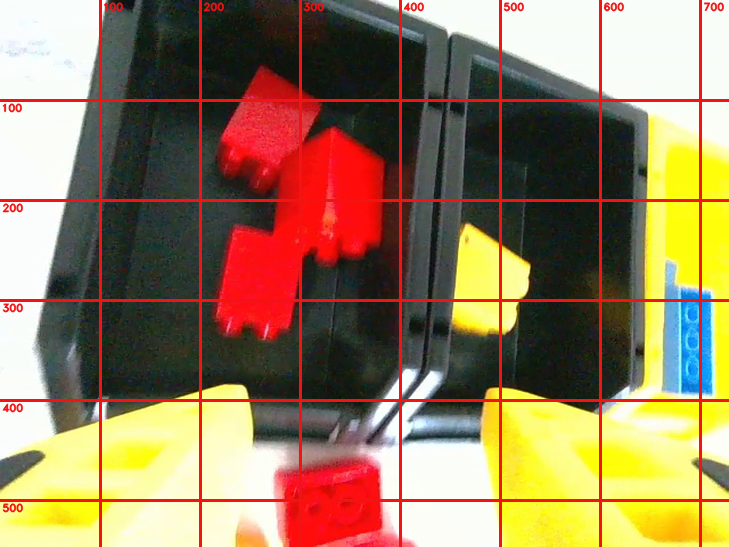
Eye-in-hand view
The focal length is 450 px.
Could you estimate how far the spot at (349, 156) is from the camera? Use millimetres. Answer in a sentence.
It's 180 mm away.

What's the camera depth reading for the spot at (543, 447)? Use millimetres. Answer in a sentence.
That's 67 mm.

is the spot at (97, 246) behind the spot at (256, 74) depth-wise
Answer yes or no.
No.

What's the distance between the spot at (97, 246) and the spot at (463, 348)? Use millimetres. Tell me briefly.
Roughly 196 mm in a straight line.

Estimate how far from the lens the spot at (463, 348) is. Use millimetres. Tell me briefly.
Depth: 261 mm.

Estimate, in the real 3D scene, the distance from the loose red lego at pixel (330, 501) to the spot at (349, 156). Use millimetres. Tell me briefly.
156 mm or so.

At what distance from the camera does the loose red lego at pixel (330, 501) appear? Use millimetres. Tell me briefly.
About 206 mm from the camera.

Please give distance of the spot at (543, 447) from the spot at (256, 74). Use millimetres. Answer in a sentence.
I'd say 186 mm.

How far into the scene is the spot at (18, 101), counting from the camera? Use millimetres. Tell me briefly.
190 mm, roughly.

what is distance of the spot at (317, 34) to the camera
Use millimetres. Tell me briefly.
Approximately 180 mm.

